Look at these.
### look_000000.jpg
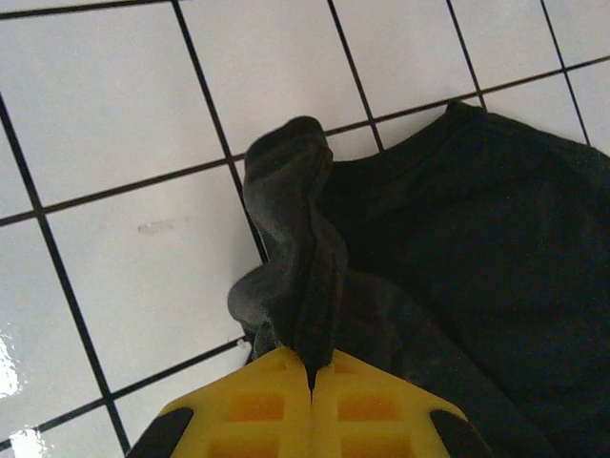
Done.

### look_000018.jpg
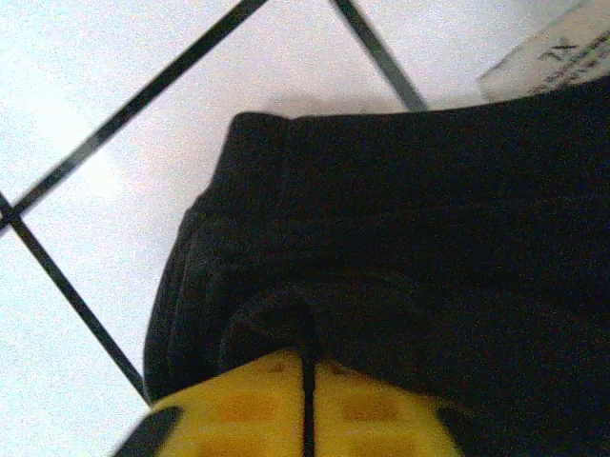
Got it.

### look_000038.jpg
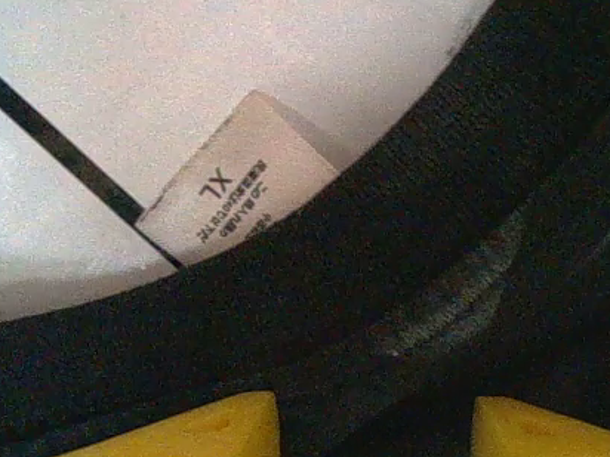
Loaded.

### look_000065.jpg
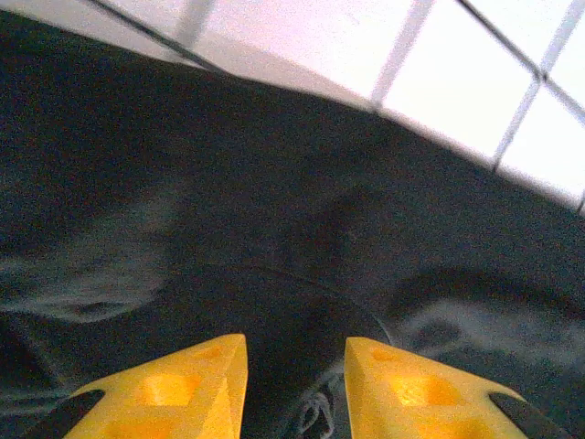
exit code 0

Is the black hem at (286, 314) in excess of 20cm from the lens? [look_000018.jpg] No.
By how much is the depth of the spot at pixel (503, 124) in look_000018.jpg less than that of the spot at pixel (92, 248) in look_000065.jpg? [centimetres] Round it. 8cm.
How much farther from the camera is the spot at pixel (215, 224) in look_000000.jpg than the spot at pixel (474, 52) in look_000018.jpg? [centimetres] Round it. 13cm.
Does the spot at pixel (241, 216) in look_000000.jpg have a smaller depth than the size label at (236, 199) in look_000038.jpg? No.
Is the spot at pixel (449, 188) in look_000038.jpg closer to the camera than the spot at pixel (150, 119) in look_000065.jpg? Yes.
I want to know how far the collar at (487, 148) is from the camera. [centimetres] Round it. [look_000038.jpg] 9cm.
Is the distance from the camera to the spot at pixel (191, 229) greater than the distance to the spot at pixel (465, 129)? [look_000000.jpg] No.
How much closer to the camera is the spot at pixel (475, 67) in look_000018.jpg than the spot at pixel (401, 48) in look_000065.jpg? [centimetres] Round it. 11cm.
